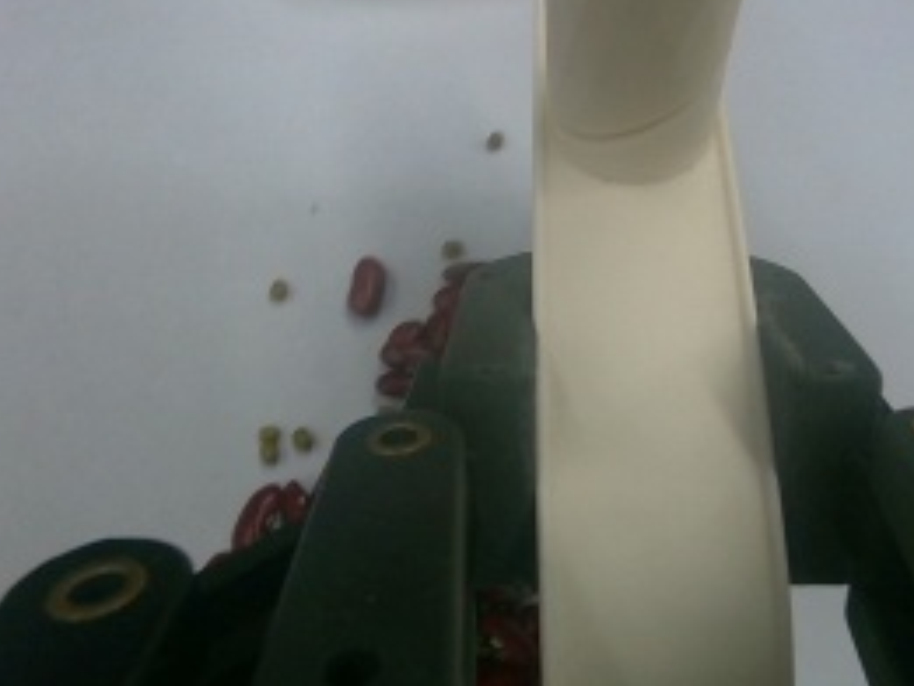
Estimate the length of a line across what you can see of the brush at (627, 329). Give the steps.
True size ≈ 2.5 cm
Opposite edges: (537, 333), (754, 325)
Size in pixels = sqrt((754 - 537)^2 + (333 - 325)^2) = 217 px
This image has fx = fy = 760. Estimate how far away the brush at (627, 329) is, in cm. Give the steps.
Distance = focal length * true size / size in pixels = 760 * 2.5 / 217 = 8.8 cm
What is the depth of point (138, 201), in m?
0.192
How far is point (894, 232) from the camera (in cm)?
24.4
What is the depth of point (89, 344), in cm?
17.1
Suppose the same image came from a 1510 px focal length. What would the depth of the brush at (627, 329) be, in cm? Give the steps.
Distance = focal length * true size / size in pixels = 1510 * 2.5 / 217 = 17.4 cm
